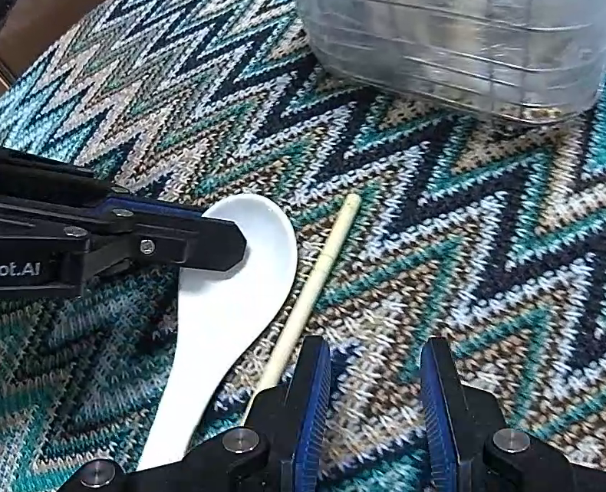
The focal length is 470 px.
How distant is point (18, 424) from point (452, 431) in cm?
19.9

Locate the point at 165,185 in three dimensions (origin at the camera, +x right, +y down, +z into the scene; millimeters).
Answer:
(-65, -28, 215)

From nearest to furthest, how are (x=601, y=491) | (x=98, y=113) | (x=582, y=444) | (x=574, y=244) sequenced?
(x=601, y=491)
(x=582, y=444)
(x=574, y=244)
(x=98, y=113)

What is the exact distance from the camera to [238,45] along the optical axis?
250 mm

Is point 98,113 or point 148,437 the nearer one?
point 148,437

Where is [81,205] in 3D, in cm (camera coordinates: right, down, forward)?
(-9.2, -1.6, 17.9)

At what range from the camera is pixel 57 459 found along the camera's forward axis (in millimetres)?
168

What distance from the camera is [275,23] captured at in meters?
0.251

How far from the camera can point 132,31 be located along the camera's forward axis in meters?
0.295

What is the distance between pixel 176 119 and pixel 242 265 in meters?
0.100

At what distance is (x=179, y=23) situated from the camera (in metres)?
0.280

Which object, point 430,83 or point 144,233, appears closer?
point 144,233

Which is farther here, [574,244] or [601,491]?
[574,244]

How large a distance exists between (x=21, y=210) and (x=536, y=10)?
0.165 metres

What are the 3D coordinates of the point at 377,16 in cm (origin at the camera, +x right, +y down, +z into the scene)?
(2.6, -8.6, 16.1)

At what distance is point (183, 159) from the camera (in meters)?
0.219

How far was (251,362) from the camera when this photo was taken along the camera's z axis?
16.3 cm

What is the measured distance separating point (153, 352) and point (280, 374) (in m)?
0.056

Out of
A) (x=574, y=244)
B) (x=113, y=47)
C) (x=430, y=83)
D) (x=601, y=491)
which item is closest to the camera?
(x=601, y=491)

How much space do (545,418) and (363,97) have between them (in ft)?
0.503

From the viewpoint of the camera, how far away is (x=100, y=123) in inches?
10.01

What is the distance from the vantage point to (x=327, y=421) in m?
0.148

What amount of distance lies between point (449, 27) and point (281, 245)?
10.0 centimetres
